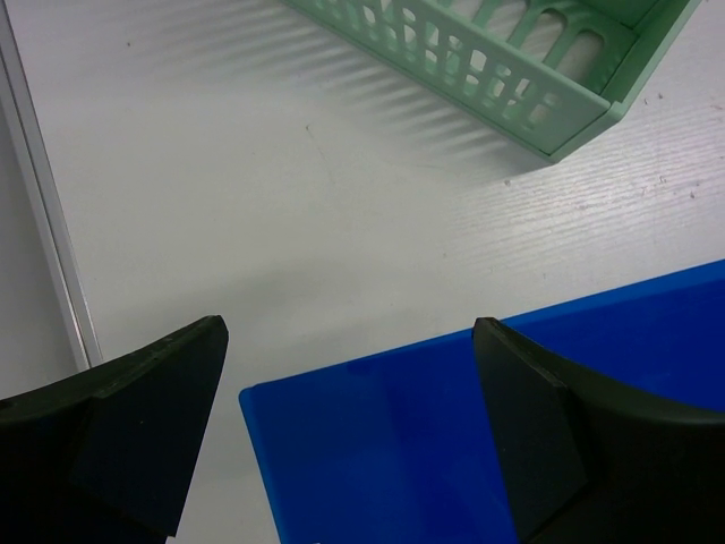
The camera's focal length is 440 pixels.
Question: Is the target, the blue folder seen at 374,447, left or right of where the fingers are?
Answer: right

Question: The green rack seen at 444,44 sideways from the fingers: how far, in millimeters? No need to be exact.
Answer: 41 millimeters to the right

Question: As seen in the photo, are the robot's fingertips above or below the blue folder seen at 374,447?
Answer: above

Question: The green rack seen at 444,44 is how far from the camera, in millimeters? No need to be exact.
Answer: 195 millimeters

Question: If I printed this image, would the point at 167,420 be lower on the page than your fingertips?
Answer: yes

